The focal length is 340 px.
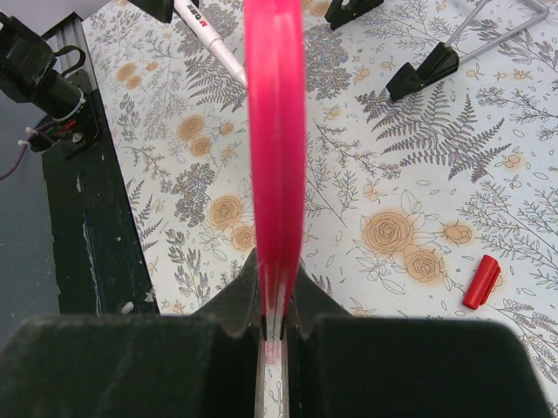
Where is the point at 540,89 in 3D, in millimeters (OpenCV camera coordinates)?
(238, -113, 309)

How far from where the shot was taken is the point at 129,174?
45.4cm

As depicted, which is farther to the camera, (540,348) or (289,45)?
(540,348)

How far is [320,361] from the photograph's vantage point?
34 mm

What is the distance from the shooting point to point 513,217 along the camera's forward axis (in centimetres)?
27.3

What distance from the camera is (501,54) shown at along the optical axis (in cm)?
33.7

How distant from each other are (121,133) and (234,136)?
196 millimetres

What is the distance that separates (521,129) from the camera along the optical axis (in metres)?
0.300

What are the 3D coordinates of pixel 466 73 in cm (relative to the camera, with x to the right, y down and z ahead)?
(18.9, -14.1, 34.2)

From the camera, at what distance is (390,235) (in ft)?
0.990

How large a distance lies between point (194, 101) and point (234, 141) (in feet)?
0.355

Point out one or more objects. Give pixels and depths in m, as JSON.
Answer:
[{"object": "small red cap", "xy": [481, 280], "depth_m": 0.256}]

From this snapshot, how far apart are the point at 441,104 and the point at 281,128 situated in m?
0.338

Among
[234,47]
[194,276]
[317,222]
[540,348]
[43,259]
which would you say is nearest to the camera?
[540,348]

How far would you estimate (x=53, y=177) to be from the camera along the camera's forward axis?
0.513 m

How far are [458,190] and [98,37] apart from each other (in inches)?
27.04

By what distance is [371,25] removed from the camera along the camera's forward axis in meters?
0.414

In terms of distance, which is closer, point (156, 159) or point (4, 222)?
point (156, 159)
